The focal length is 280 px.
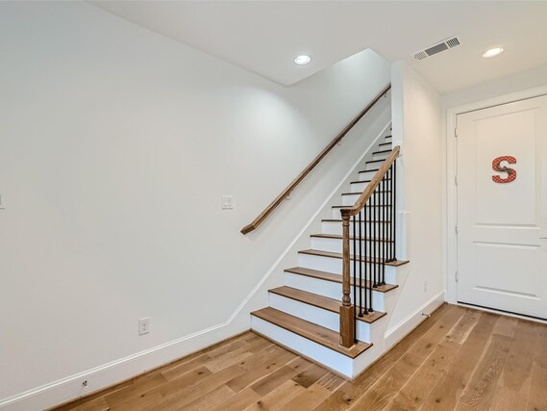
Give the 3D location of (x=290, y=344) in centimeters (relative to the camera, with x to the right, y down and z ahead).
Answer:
(13, 109, 223)

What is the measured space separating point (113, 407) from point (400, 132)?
287cm

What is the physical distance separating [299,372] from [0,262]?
189 centimetres

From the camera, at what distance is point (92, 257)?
1718 millimetres

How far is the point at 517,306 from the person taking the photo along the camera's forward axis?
287 centimetres

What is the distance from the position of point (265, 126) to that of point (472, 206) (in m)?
2.37

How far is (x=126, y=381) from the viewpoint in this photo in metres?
1.81

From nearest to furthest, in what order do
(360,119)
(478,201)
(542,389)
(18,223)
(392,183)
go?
(18,223) → (542,389) → (392,183) → (478,201) → (360,119)

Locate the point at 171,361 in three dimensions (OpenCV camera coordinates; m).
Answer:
(-0.75, 1.14, 2.04)

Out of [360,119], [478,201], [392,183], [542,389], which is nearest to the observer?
[542,389]

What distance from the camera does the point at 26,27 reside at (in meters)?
1.50

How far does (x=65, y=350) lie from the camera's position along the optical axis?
1.62 m

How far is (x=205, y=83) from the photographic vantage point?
2270 mm

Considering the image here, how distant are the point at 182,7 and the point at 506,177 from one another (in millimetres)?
3254

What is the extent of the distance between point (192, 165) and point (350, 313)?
157 cm

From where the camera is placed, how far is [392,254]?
2.45m

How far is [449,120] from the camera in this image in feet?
10.7

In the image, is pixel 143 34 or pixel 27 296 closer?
pixel 27 296

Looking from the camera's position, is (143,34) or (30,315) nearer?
(30,315)

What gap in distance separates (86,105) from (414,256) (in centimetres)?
285

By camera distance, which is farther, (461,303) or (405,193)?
(461,303)

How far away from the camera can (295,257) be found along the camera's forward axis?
2.96 m

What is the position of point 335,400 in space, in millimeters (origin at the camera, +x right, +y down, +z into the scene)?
(360, 1133, 1658)
